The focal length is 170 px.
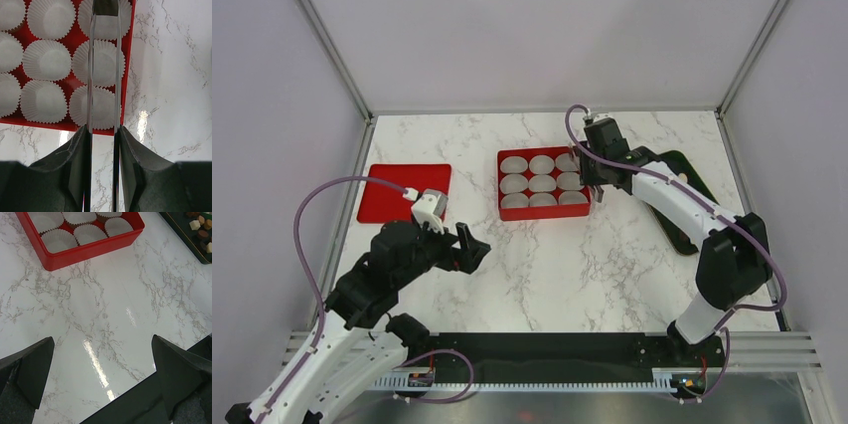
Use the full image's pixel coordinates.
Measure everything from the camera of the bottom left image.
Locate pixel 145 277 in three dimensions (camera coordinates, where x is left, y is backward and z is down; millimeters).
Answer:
(-105, -455, -107)

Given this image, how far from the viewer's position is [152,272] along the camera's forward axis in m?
0.466

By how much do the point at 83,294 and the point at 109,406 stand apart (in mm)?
240

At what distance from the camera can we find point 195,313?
0.495 m

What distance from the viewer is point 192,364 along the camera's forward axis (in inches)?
3.34

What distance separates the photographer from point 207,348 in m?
0.481

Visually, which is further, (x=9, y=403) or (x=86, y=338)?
(x=86, y=338)

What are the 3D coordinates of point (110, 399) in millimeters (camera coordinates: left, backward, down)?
(-9, -354, 168)

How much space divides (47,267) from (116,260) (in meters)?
0.172

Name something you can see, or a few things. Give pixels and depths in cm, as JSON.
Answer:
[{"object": "dark green tray", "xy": [178, 225], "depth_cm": 54.6}, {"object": "chocolate", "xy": [203, 233], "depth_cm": 55.1}]

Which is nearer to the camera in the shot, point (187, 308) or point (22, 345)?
point (22, 345)

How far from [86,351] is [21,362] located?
26.9cm

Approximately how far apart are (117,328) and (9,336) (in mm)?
219

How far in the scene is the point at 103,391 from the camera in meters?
0.352

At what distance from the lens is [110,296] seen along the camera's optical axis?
405 millimetres

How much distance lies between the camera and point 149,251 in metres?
0.479

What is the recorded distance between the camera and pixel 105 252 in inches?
16.40

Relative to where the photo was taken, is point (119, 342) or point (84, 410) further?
point (119, 342)
